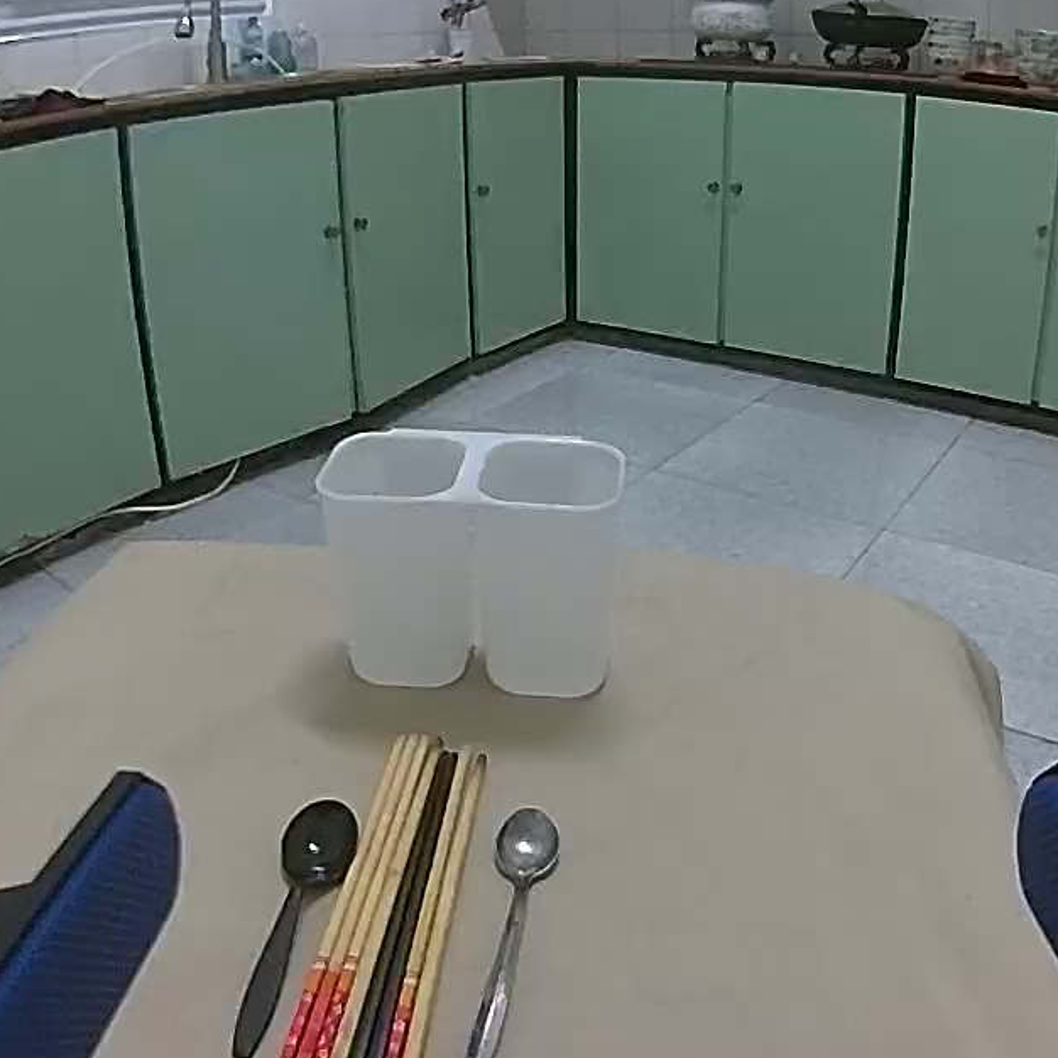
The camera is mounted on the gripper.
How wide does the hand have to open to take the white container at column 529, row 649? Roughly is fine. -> 7 centimetres.
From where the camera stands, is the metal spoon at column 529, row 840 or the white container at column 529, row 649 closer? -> The metal spoon.
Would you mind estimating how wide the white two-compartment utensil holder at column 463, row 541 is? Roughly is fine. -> 14 centimetres.
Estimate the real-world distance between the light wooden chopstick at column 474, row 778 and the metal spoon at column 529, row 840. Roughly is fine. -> 5 centimetres.
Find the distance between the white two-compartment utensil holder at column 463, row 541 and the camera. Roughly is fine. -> 49 centimetres.
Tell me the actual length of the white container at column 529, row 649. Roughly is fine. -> 13 centimetres.
